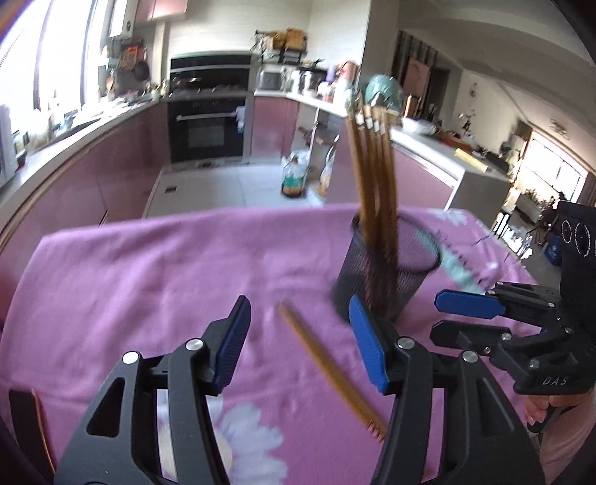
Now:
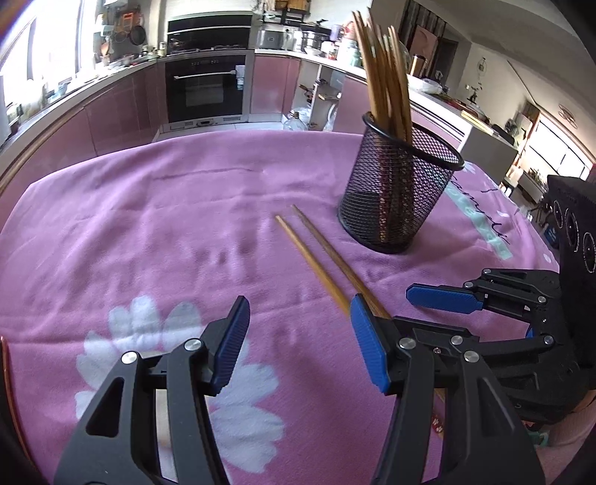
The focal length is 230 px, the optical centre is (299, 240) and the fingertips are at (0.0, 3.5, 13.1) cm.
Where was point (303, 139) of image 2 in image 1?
[300, 218]
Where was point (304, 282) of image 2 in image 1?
[302, 362]
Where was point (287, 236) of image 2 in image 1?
[288, 325]
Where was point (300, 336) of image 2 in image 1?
[300, 404]
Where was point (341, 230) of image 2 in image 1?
[333, 315]
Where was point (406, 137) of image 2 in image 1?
[391, 237]
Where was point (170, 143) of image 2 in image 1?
[179, 223]
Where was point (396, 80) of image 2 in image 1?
[384, 173]
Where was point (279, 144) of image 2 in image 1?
[279, 226]
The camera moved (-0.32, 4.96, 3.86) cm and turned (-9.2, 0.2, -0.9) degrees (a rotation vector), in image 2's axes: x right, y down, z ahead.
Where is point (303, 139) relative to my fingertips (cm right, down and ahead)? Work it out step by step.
Match in image 1: (300, 218)
Lens distortion: too large to triangulate
Estimated depth ≈ 28.8 cm
Right of the camera ≈ 0.5 cm
Down from the camera ≈ -13.7 cm
From the fingertips = (right, down, depth) − fingertips = (0.5, -13.7, 28.8) − (0.0, 3.5, 13.1) = (0.5, -17.2, 15.7) cm
Between the fingers? no
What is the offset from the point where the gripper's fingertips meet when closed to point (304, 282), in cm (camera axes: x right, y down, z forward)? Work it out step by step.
Match in image 1: (302, 362)
Lens distortion: too large to triangulate
Estimated depth ≈ 15.9 cm
Right of the camera = (x − centre x) × depth ÷ focal length = (304 − 299) × 15.9 ÷ 230 = 0.3 cm
Down from the camera = (y − centre y) × depth ÷ focal length = (282 − 240) × 15.9 ÷ 230 = 2.9 cm
From the fingertips = (right, down, depth) − fingertips = (0.3, 2.9, 15.9) − (0.0, 3.5, 13.1) = (0.3, -0.6, 2.8) cm
Between the fingers? no
